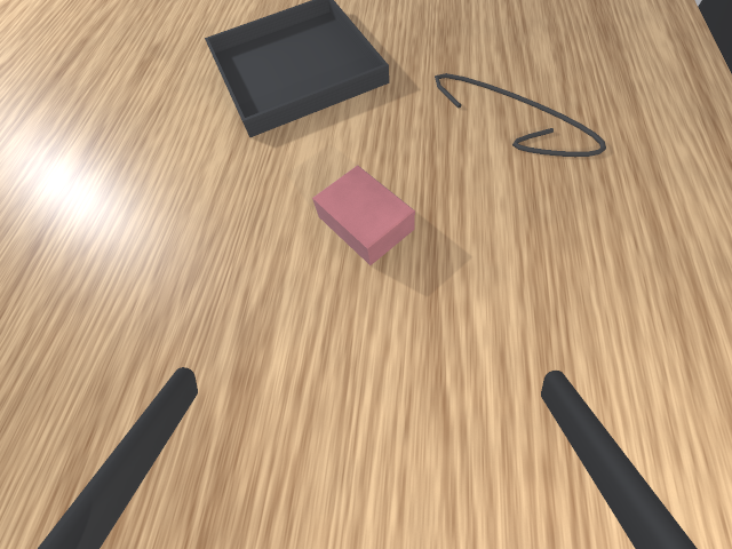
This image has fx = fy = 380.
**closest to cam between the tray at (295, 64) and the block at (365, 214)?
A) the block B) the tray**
A

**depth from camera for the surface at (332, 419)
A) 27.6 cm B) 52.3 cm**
A

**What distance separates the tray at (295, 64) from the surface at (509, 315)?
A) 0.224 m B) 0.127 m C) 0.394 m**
C

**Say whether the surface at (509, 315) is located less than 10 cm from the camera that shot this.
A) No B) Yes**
A

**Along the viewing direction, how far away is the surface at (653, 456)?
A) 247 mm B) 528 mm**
A

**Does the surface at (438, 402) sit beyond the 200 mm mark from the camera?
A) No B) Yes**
B

